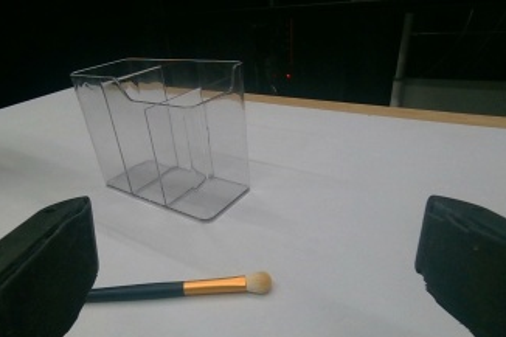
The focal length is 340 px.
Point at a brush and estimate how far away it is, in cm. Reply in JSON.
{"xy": [253, 283], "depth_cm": 18.2}
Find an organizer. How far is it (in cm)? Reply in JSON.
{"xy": [162, 104], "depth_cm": 21.0}
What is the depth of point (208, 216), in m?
0.249
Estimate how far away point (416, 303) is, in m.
0.169
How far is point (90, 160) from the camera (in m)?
0.370
